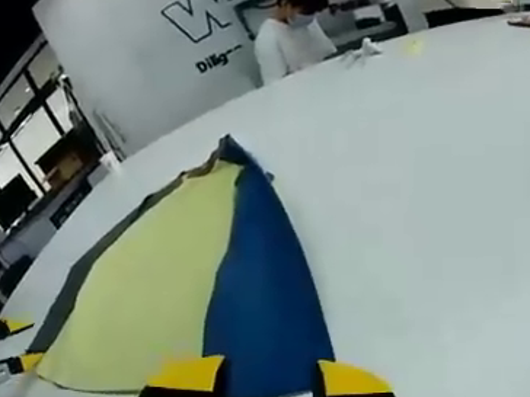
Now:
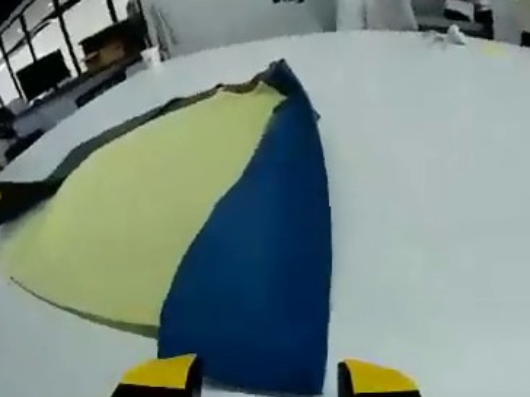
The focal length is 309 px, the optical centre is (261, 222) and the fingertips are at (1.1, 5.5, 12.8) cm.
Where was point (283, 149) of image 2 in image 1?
[252, 216]
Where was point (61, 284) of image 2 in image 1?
[103, 375]
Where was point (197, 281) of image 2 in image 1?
[221, 340]
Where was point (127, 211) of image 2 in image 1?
[142, 306]
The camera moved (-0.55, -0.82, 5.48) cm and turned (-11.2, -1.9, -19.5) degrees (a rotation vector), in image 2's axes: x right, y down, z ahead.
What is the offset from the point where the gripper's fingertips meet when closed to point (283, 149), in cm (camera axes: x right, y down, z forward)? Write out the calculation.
Match in image 1: (252, 216)
Lens distortion: small
With the camera's turn undone = (252, 216) rotated by (11.2, 1.9, 19.5) degrees = (275, 155)
Parallax in x = 275 - 283 = -8 px, too small to triangulate
Depth by eye ≈ 24.8 cm
Right of the camera = (x - centre x) × depth / focal length = (283 - 261) × 24.8 / 309 = 1.8 cm
Down from the camera = (y - centre y) × depth / focal length = (149 - 222) × 24.8 / 309 = -5.9 cm
Offset = (right, down, depth) - fingertips = (1.8, -5.9, 24.8) - (1.1, 5.5, 12.8) = (0.7, -11.4, 12.0) cm
Between the fingers? no
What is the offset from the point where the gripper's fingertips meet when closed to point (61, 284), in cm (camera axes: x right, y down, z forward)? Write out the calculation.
Match in image 1: (103, 375)
Lens distortion: too large to triangulate
Depth by eye ≈ 22.1 cm
Right of the camera ≈ -17.1 cm
Down from the camera ≈ 5.3 cm
Offset = (right, down, depth) - fingertips = (-17.1, 5.3, 22.1) - (1.1, 5.5, 12.8) = (-18.2, -0.2, 9.3) cm
Between the fingers? no
